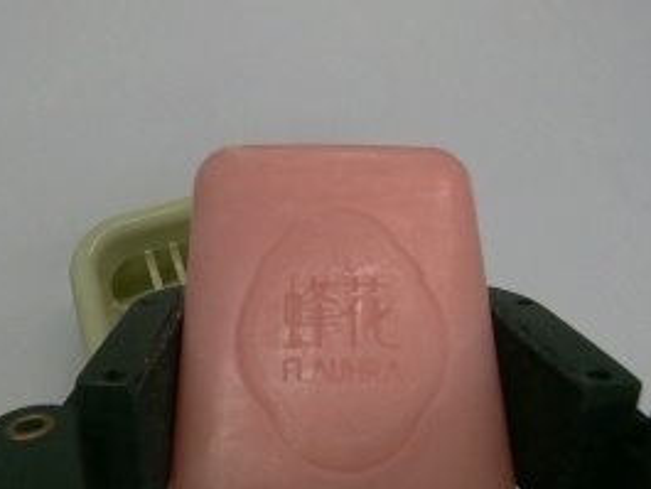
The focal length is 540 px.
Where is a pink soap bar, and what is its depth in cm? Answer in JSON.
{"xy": [342, 485], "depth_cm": 7.0}
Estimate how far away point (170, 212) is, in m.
0.177
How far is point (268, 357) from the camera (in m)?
0.074
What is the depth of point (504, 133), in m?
0.244
